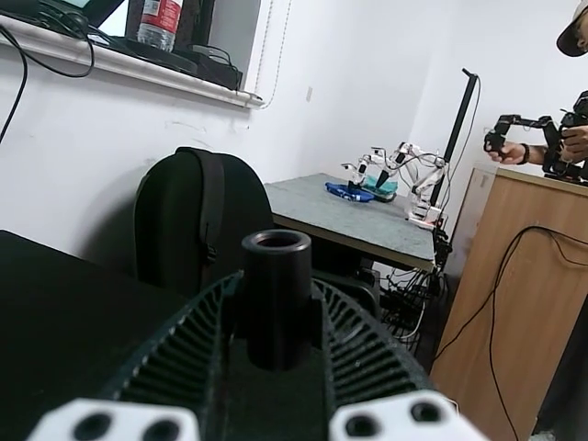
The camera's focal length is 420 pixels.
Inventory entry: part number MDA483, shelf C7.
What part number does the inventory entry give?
The part number is MDA483.

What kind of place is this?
A white-walled robotics workspace

Can you tell how far the point at (287, 180) is from the camera? No need to be exact.
155 cm

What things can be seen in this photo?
A black hollow cylinder between gripper fingers, a black bag or chair back, a grey table with white robot arms, a bottle with a red label, cables, a wooden cabinet and part of a person.

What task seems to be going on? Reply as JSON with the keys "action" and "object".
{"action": "holding", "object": "black hollow cylinder"}

